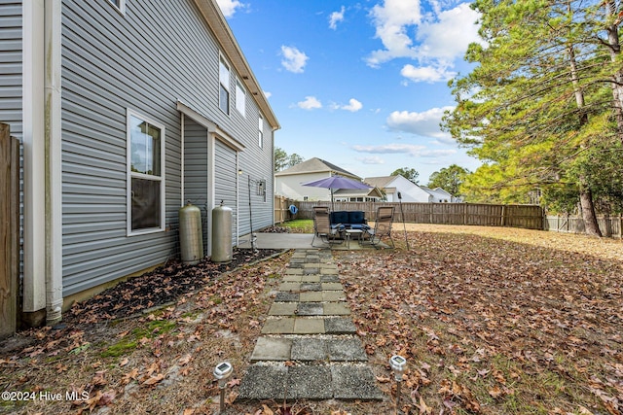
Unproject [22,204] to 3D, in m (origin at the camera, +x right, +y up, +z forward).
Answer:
(-3.05, 0.03, 2.63)

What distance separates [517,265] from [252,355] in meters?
6.26

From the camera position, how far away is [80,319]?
2854 millimetres

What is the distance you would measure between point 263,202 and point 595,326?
10836mm

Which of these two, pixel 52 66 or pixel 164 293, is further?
pixel 164 293

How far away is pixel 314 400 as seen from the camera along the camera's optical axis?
170 cm

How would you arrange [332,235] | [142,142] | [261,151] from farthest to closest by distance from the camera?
[261,151]
[332,235]
[142,142]

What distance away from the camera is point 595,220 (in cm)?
1041

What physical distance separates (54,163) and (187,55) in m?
4.41

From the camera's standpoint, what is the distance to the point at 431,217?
1741cm

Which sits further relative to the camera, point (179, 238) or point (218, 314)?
point (179, 238)

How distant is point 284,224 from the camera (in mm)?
15211

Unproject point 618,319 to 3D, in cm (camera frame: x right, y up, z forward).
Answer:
(387, -141, 314)

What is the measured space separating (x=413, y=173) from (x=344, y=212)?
2588 inches

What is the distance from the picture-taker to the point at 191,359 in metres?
2.16

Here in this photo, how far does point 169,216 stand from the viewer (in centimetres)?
506

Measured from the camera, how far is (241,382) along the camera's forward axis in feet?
6.13

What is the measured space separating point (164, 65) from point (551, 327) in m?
7.54

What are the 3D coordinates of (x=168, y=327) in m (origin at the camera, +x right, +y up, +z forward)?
(-1.57, -1.32, 2.74)

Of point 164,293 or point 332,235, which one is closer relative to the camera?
point 164,293

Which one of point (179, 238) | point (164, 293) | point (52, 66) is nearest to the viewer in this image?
point (52, 66)

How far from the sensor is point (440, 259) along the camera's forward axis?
241 inches

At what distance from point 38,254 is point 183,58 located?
500 centimetres
